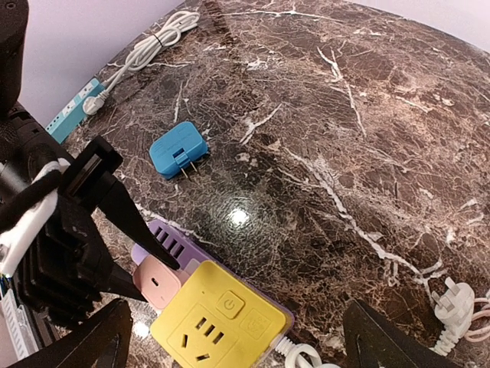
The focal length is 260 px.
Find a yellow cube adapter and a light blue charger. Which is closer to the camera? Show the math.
Yellow cube adapter: at (217, 325), depth ~ 12.6 cm
Light blue charger: at (174, 152), depth ~ 29.6 cm
Comparison: 12.6 < 29.6
Answer: yellow cube adapter
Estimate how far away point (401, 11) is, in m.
0.336
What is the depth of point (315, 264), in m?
0.210
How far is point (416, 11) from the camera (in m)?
0.315
